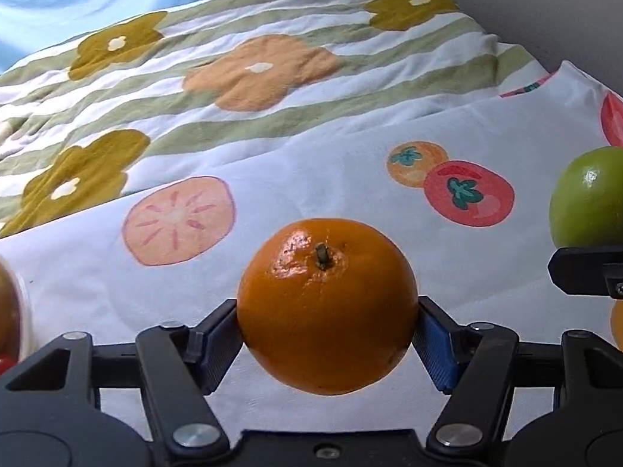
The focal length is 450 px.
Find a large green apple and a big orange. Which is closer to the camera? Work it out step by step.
Large green apple: pixel (608, 198), depth ≈ 14.2 cm
Big orange: pixel (327, 300), depth ≈ 12.1 cm
Comparison: 12.1 < 14.2
Answer: big orange
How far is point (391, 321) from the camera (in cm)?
12.4
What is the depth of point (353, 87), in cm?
74.4
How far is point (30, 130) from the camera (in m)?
0.798
